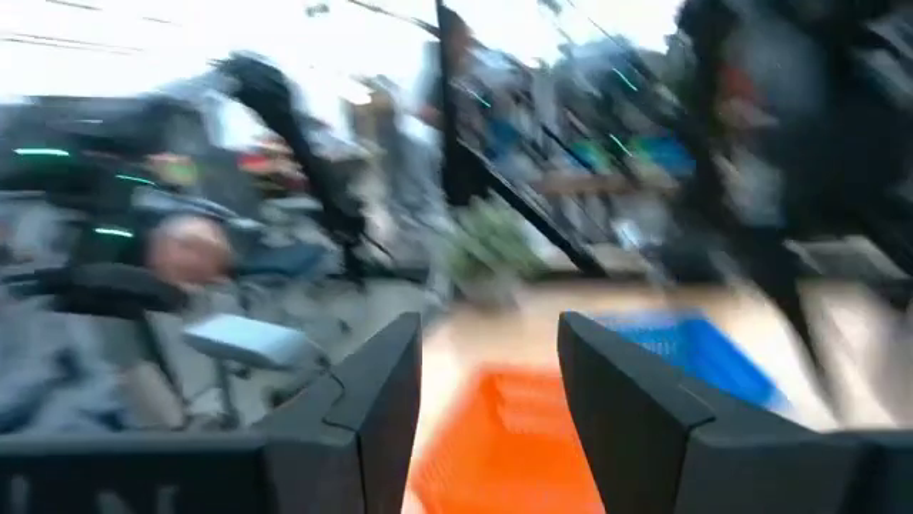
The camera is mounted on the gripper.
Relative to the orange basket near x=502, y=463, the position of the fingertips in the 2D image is higher.
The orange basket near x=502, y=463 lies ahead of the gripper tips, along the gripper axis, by 17.0cm.
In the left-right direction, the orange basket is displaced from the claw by 2.8cm right.
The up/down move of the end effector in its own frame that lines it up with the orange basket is 20.9cm down.
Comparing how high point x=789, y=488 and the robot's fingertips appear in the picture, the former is lower.
